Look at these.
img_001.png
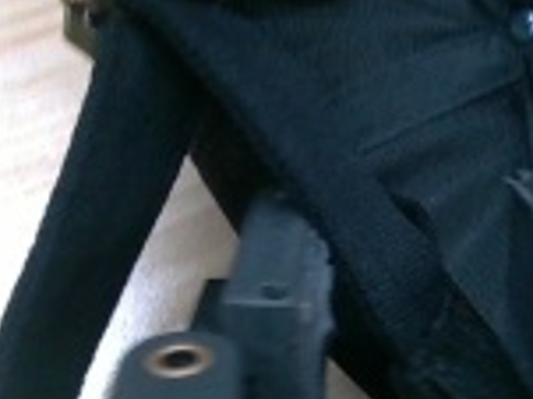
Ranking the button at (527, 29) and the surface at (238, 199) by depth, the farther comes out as the button at (527, 29).
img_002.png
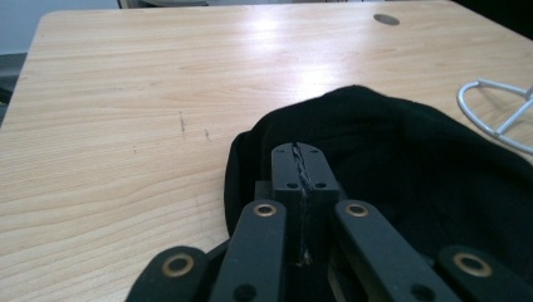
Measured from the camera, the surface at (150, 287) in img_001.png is 131 mm away.
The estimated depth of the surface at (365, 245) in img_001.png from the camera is 96 mm.
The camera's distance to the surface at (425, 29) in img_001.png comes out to 140 mm.
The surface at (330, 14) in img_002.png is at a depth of 489 mm.
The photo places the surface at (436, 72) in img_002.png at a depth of 386 mm.
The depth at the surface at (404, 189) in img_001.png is 126 mm.
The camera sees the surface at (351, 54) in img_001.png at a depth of 137 mm.
